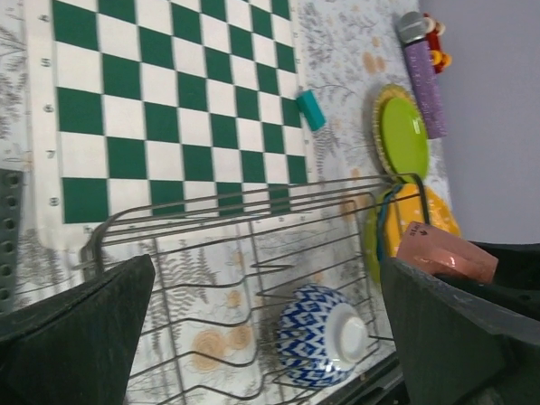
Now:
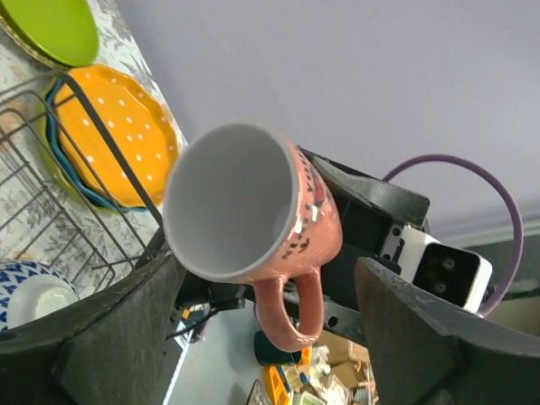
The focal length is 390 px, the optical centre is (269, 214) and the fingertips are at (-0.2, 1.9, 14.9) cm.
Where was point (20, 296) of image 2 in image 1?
[333, 317]
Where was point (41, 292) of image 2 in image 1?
[346, 318]
